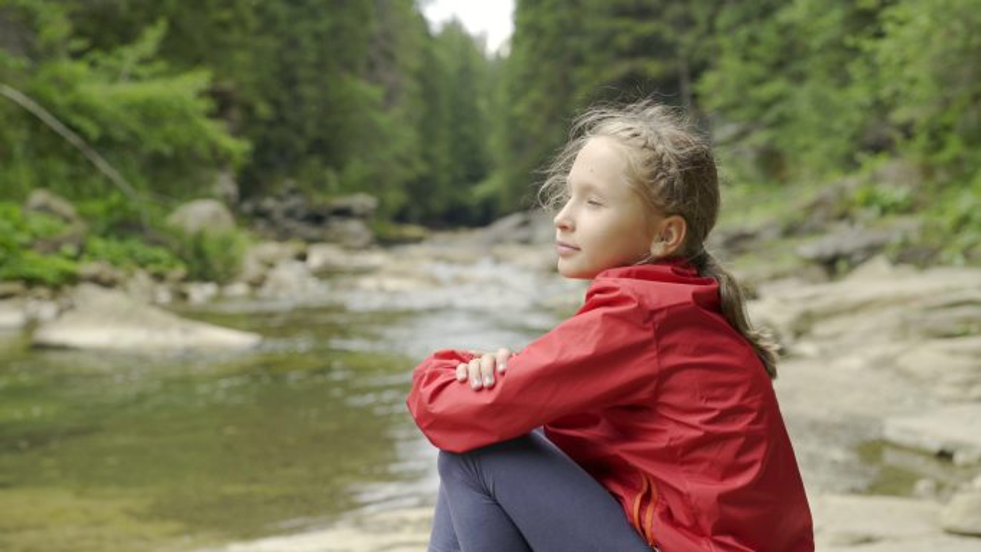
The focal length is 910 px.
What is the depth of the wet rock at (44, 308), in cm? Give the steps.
Opposite edges: (24, 307), (60, 311)
Actual span ≈ 36.1 cm
Span in the image = √((60 - 24)² + (311 - 307)²) = 36 px
Depth = focal length · actual span / span in the image = 910 · 36.1 / 36 = 912.5 cm
